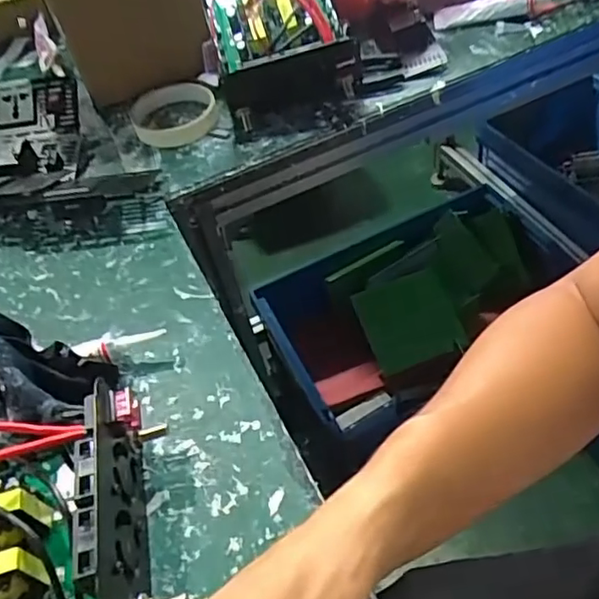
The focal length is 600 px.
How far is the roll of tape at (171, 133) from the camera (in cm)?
60.5
